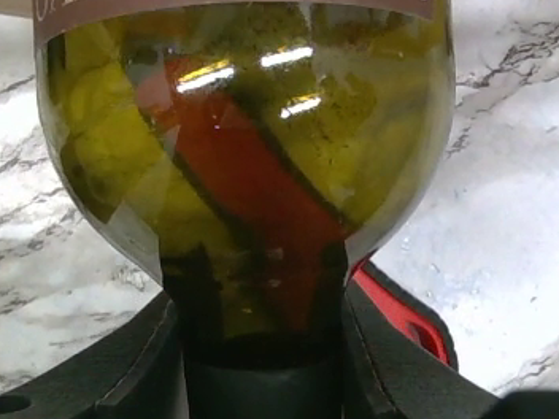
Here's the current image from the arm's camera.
- Which is nearer to the camera, would you say: the spot at pixel 339,318 or the spot at pixel 64,405?
= spot at pixel 64,405
- Give me the direct distance from the spot at pixel 339,318 to the spot at pixel 32,69. [millimetres] A rough figure will do. Just the number.
= 138
- Compute the depth of the spot at pixel 507,64 in camera coordinates. [millimetres] A rough figure will do. Just the number.
= 207
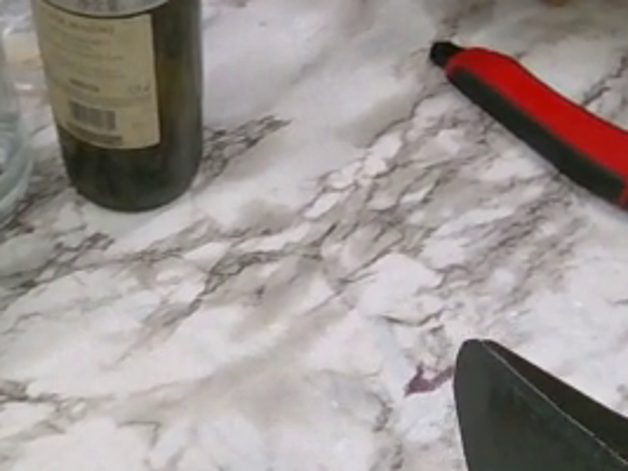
- Give me the direct distance from the spot at pixel 586,173 to the red utility knife at 560,128. [millimetres] A rough figure will do. Just the number.
= 28
- Compute the depth of the red utility knife at 560,128 in camera coordinates. [millimetres] A rough figure will do. Just the number.
= 500
